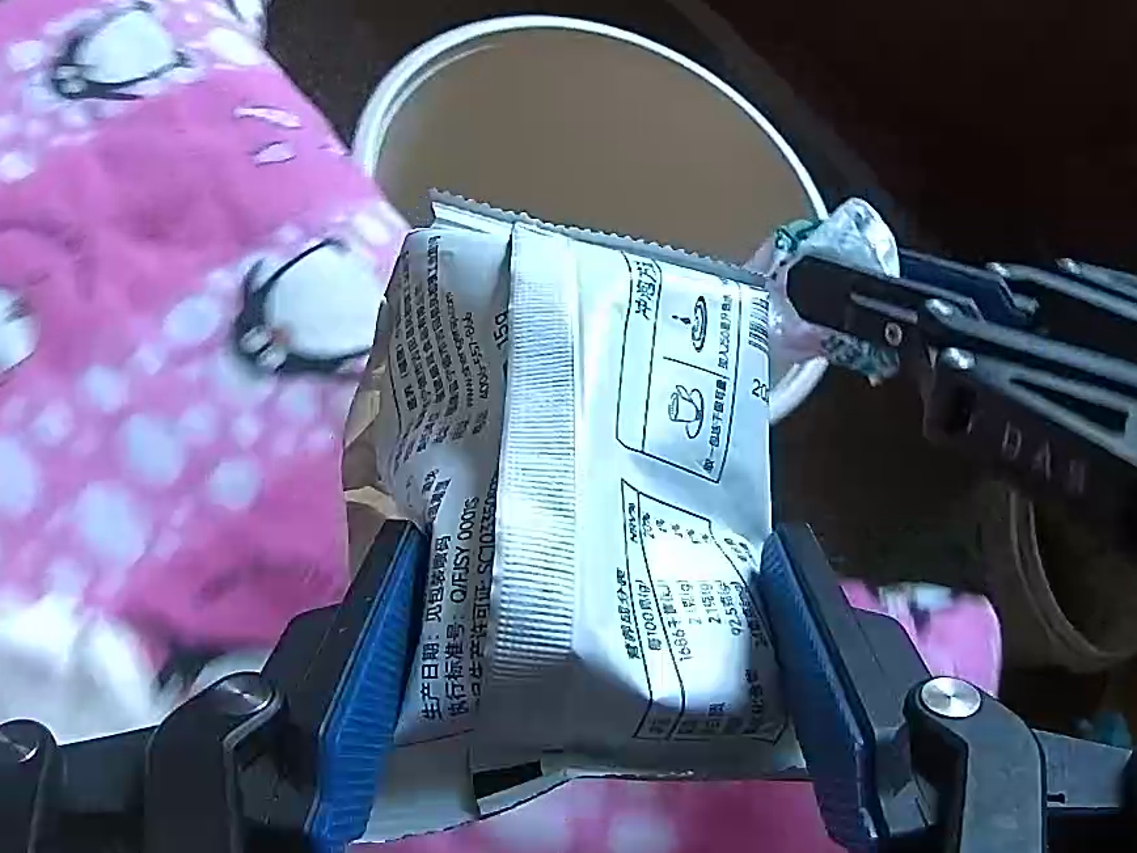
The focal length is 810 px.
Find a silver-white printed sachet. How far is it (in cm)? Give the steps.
Location: (591, 490)
Endpoints: (405, 518), (771, 494)
Span in pixels = sqrt((771 - 405)^2 + (518 - 494)^2) = 367 px
Real span: about 5.5 cm
Depth = focal length * real span / span in pixels = 810 * 5.5 / 367 = 12.1 cm
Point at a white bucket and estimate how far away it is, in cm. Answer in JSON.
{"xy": [473, 54], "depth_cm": 40.7}
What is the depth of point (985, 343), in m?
0.16
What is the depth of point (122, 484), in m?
0.19
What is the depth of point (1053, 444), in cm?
13.1
